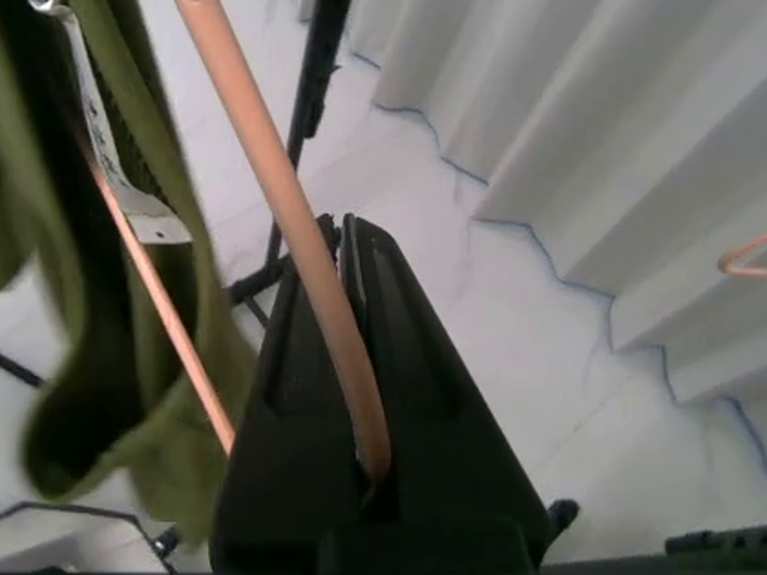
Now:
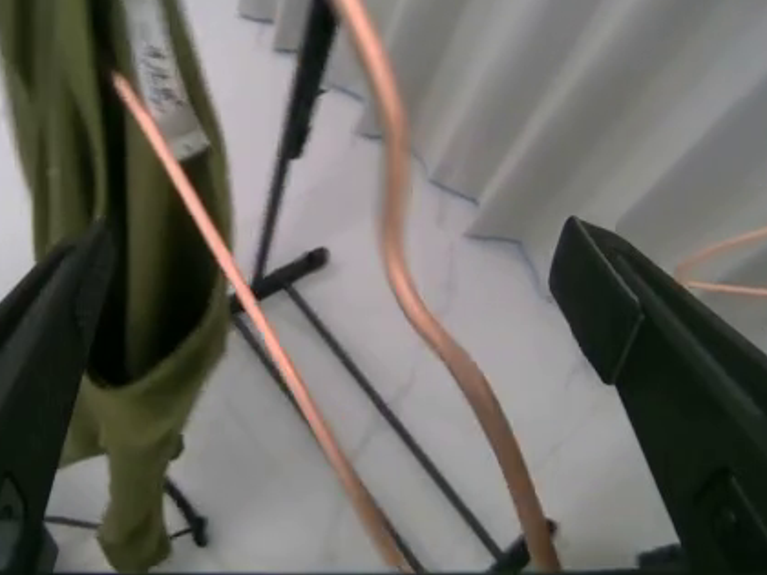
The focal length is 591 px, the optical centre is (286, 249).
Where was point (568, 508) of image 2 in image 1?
[589, 487]
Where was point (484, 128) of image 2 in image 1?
[502, 103]
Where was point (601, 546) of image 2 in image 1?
[623, 527]
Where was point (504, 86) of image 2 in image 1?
[523, 59]
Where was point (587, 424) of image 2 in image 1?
[608, 404]
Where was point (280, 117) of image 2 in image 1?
[291, 96]
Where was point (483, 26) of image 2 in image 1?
out of view
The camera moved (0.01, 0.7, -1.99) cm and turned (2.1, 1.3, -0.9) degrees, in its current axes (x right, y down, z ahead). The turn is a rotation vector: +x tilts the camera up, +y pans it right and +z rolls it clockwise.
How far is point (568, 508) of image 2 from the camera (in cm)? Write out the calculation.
Match in image 1: (589, 487)
Lens distortion: small
With the camera's turn undone = (589, 487) rotated by (-2.1, -1.3, 0.9) degrees = (573, 514)
Parallax in y = 514 - 508 = 6 px, too small to triangulate
Depth: about 117.7 cm
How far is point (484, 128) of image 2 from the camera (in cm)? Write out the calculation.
Match in image 1: (502, 103)
Lens distortion: small
With the camera's turn undone = (502, 103) rotated by (-2.1, -1.3, 0.9) degrees = (487, 130)
Parallax in x = 487 - 484 = 3 px, too small to triangulate
Depth: about 137.2 cm
